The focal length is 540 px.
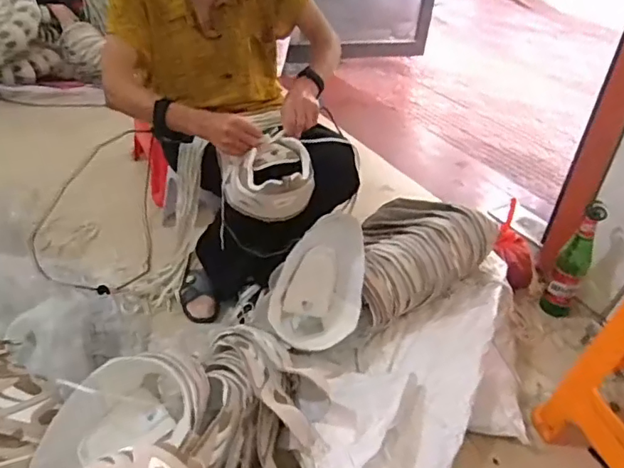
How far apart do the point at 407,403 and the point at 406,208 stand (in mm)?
445

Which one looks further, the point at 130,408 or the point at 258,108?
the point at 258,108

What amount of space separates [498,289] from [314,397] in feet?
1.554

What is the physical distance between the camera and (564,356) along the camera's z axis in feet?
4.015

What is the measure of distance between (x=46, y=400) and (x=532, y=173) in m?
1.883

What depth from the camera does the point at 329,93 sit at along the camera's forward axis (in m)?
2.562

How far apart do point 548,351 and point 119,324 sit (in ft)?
3.123

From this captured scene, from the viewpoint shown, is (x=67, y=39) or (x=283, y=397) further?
(x=67, y=39)

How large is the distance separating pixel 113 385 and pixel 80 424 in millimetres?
70

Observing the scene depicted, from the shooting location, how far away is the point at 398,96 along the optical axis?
103.53 inches

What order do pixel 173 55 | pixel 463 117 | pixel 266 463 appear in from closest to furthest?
pixel 266 463
pixel 173 55
pixel 463 117

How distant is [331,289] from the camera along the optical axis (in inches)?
42.21

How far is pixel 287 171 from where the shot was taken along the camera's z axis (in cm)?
101.6

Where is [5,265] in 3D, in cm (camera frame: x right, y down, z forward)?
(-62.9, 6.5, 111.6)

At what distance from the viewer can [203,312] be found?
123.9 centimetres

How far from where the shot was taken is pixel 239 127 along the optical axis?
0.960 meters

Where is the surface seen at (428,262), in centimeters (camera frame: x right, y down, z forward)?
(24.1, 5.9, 112.2)

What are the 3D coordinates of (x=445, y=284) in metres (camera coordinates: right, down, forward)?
(0.287, 0.109, 1.167)

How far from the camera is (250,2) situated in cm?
114.3

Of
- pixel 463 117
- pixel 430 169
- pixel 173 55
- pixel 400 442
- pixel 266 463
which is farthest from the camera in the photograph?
pixel 463 117

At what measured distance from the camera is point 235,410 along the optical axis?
84.8 cm

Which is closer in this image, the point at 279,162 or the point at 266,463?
the point at 266,463

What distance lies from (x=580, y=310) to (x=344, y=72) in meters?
1.761
